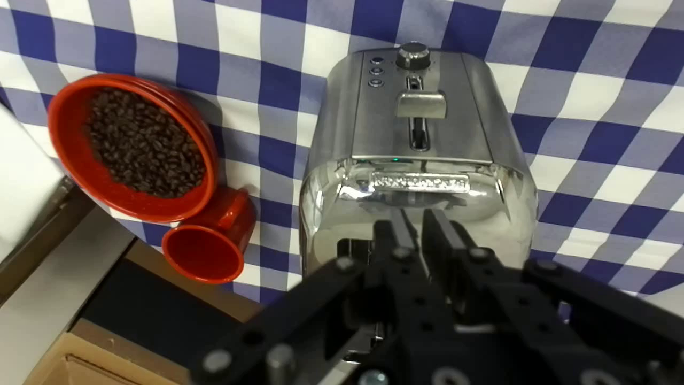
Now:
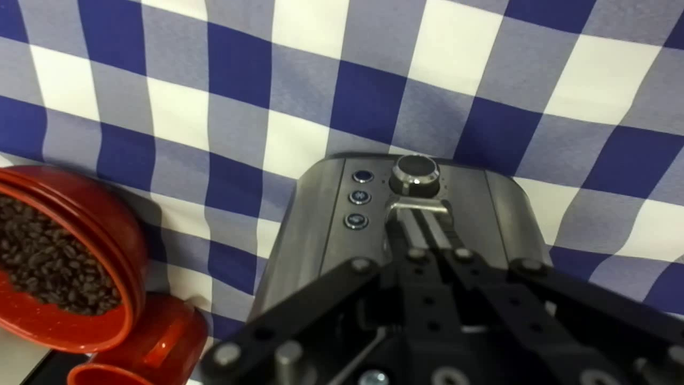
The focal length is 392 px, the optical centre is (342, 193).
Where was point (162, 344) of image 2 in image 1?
[230, 213]
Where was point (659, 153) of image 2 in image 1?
[582, 36]
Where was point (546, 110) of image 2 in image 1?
[503, 8]
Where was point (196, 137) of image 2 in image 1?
[251, 50]
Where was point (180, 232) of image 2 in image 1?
[236, 130]
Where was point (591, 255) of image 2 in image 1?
[541, 120]
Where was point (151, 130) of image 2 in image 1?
[217, 47]
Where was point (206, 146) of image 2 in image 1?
[259, 56]
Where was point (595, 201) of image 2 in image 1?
[541, 76]
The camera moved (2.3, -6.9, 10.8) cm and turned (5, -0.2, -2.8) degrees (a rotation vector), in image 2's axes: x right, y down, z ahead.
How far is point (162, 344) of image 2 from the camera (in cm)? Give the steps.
Match in image 1: (230, 213)
Lens distortion: small
Without the rotation = (230, 213) rotated by (-5, 0.2, 2.8) degrees = (229, 242)
Parallax in y = 242 − 344 = -102 px
Pixels from centre = 242 − 193 = 49 px
Depth = (focal length × move down − pixels from centre × move ahead) ÷ parallax = (392 × (-6.9) − 49 × 10.8) ÷ (-102) = (-2704.8 − 529.2) ÷ (-102) = -3234 ÷ (-102) = 31.7 cm
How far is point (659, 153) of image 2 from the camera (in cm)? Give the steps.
Match in image 1: (582, 36)
Lens distortion: small
Without the rotation = (582, 36) rotated by (-5, 0.2, 2.8) degrees = (583, 86)
Parallax in x = 583 − 659 = -76 px
Pixels from centre = 583 − 342 = 241 px
Depth = (focal length × move right − pixels from centre × move ahead) ÷ parallax = (392 × 2.3 − 241 × 10.8) ÷ (-76) = (901.6 − 2602.8) ÷ (-76) = -1701.2 ÷ (-76) = 22.4 cm
